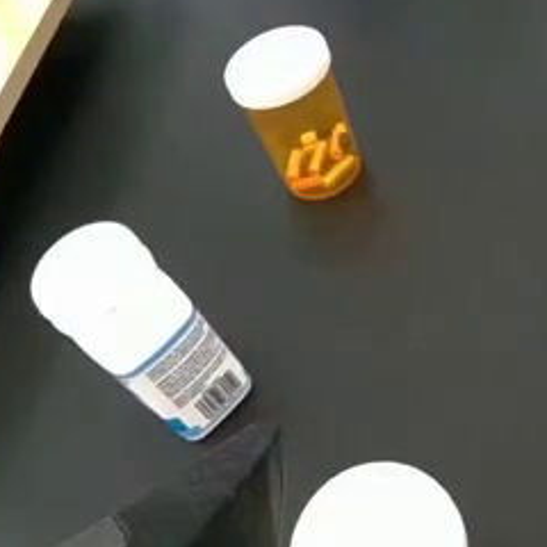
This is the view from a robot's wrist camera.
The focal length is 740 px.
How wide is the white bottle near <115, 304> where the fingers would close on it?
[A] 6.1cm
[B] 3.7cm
B
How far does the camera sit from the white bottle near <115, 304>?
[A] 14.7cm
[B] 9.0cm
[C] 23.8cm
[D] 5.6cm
C
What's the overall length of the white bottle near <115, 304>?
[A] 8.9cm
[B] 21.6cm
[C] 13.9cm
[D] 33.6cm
A
